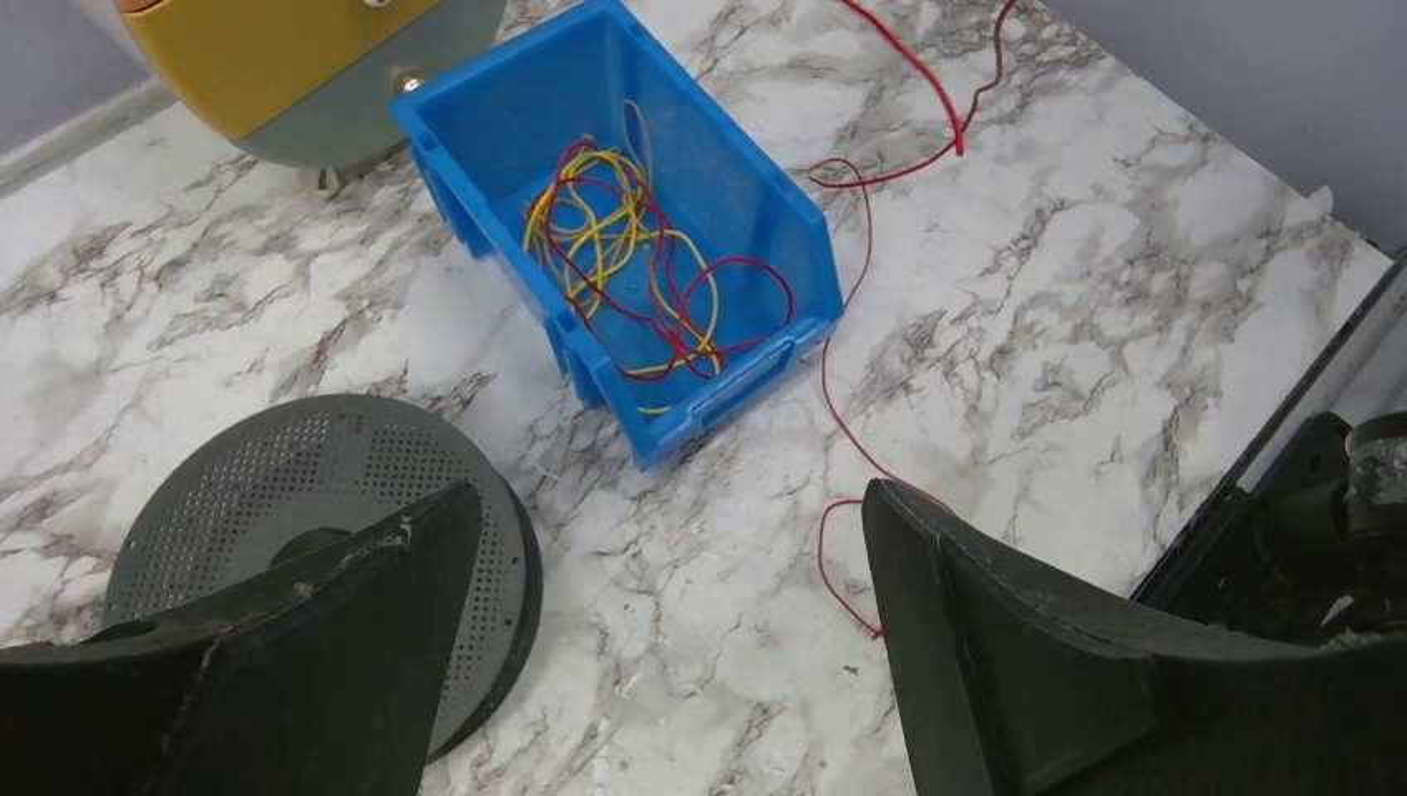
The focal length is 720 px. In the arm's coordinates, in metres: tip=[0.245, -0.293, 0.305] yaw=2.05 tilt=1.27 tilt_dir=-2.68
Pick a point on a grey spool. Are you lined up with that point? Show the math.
Grey spool: pixel (334, 456)
Spot straight below the gripper: (664, 630)
Offset right in the picture: about -0.174 m
Offset up in the picture: about 0.079 m
Picture right, in the arm's axes = (cos(yaw), sin(yaw)) = (cos(2.05), sin(2.05)) = (-0.461, 0.887)
Picture up, in the arm's axes = (-sin(yaw), cos(yaw)) = (-0.887, -0.461)
Move = offset right * picture right + offset up * picture up = -0.174 * (-0.461, 0.887) + 0.079 * (-0.887, -0.461) = (0.010, -0.191) m
New position = tip + move = (0.245, -0.293) + (0.010, -0.191) = (0.255, -0.484) m
Length of the move = sqrt(0.010^2 + (-0.191)^2) = 0.191 m
Lined up (within 0.02 m)? 0.191 >= 0.02, so no
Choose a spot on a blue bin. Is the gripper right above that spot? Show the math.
Blue bin: pixel (495, 116)
Spot straight below the gripper: (664, 630)
Offset right in the picture: about -0.110 m
Offset up in the picture: about 0.289 m
Picture right, in the arm's axes = (cos(yaw), sin(yaw)) = (cos(2.05), sin(2.05)) = (-0.461, 0.887)
Picture up, in the arm's axes = (-sin(yaw), cos(yaw)) = (-0.887, -0.461)
Move = offset right * picture right + offset up * picture up = -0.110 * (-0.461, 0.887) + 0.289 * (-0.887, -0.461) = (-0.206, -0.231) m
New position = tip + move = (0.245, -0.293) + (-0.206, -0.231) = (0.039, -0.524) m
Length of the move = sqrt((-0.206)^2 + (-0.231)^2) = 0.310 m
Lined up (within 0.02 m)? 0.310 >= 0.02, so no
